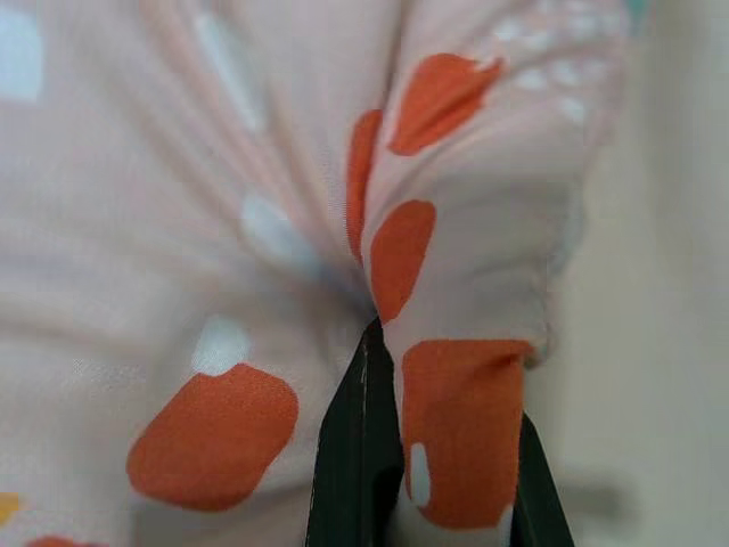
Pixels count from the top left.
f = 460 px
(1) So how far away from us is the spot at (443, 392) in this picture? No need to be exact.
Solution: I'd say 6 centimeters.
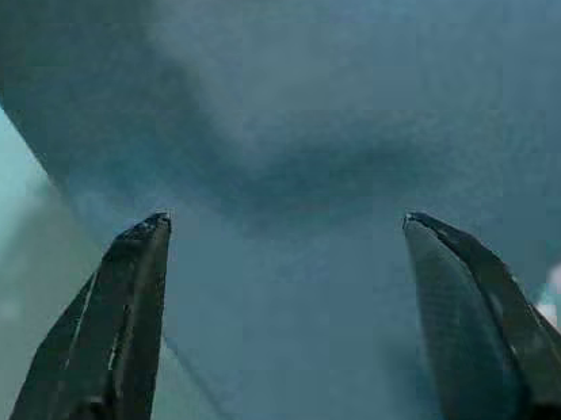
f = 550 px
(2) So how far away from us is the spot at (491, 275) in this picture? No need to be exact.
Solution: I'd say 9 centimeters.
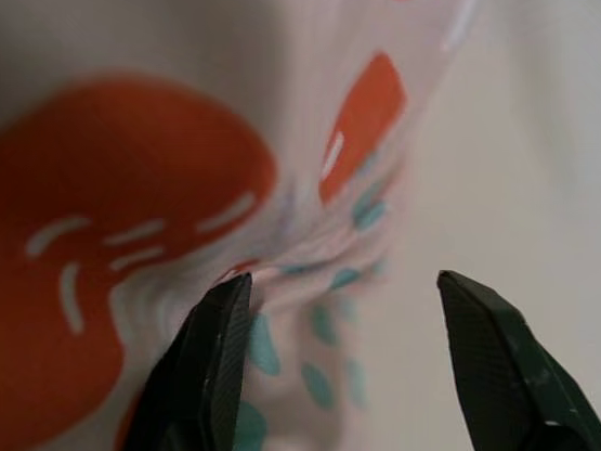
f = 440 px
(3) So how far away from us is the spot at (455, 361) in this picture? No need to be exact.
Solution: I'd say 10 centimeters.
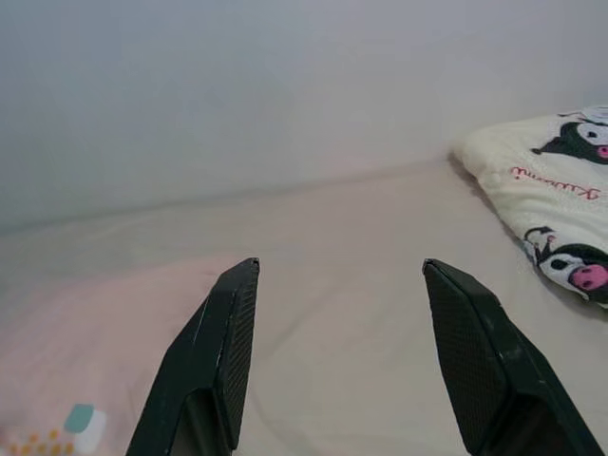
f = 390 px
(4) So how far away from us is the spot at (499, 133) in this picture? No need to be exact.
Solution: I'd say 84 centimeters.
